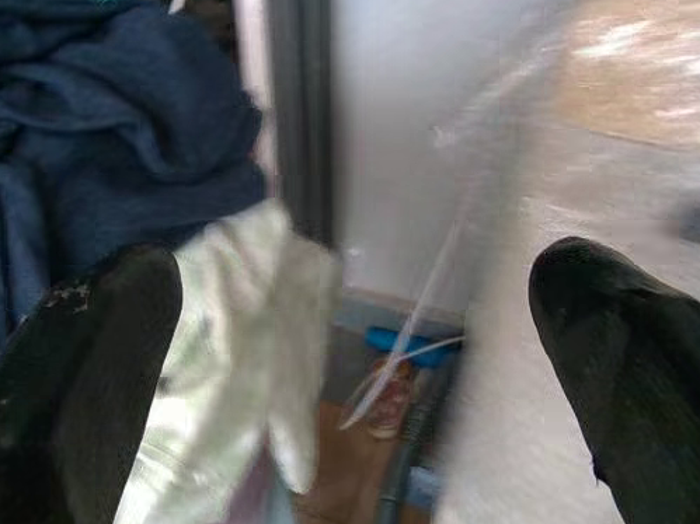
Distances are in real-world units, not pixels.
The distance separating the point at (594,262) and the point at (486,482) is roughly 257 mm.
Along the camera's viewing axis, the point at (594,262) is 90 mm out.
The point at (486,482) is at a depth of 315 mm.
